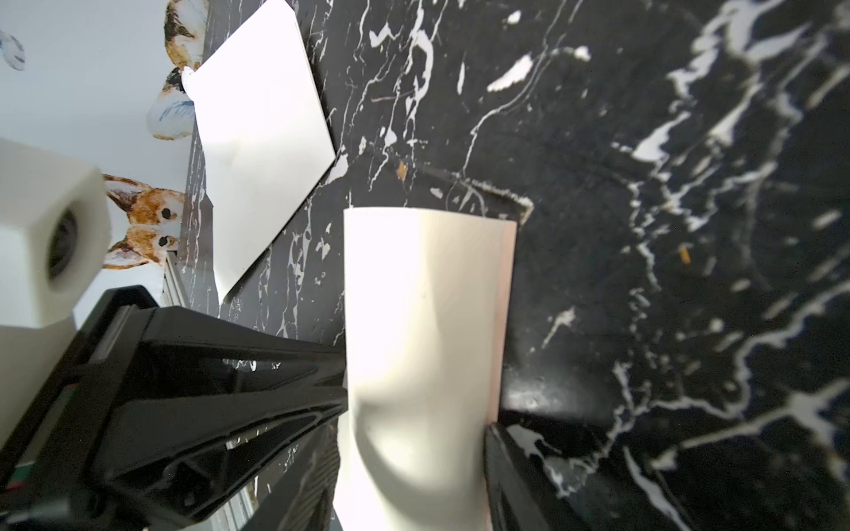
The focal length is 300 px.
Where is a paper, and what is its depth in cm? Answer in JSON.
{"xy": [429, 262], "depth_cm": 8.0}
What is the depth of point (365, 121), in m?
0.148
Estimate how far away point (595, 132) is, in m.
0.080
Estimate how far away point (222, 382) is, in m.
0.133
